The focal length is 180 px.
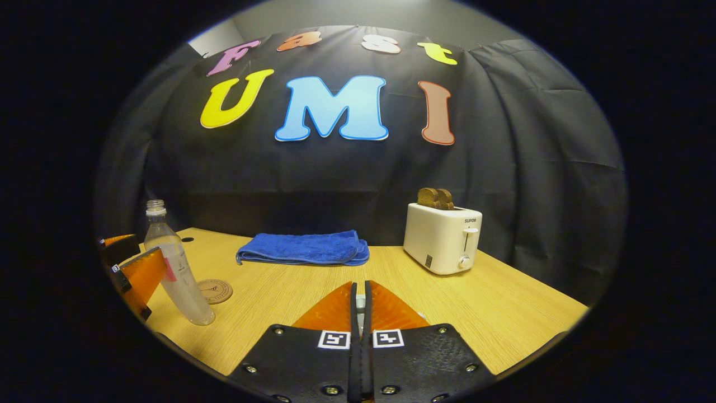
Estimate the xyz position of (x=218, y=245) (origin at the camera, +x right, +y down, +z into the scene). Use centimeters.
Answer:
(-45.6, 14.5, 43.5)

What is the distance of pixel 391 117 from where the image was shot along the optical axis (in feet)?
1.699

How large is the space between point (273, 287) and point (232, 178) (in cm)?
44.0

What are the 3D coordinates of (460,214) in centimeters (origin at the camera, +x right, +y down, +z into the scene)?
(21.1, 1.9, 32.8)

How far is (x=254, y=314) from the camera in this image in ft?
0.643

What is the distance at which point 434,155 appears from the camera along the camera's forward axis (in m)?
0.552

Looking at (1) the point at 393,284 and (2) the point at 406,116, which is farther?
(2) the point at 406,116

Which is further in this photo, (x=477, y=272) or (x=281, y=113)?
(x=281, y=113)

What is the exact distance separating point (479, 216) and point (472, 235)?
1.96 inches

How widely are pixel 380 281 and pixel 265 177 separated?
47.2cm

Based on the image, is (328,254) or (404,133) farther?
(404,133)

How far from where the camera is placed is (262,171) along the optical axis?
0.502 meters

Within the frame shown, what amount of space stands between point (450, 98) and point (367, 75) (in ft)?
1.136

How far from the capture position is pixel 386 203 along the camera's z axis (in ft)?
1.819

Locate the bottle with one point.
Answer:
[179, 274]

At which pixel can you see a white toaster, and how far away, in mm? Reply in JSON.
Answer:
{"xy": [445, 237], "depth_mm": 336}

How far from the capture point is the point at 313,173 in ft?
1.705

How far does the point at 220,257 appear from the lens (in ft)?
1.186

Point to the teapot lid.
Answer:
[361,304]

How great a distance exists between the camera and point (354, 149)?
0.520 meters

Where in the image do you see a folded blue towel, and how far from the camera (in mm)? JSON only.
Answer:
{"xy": [304, 249], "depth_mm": 431}
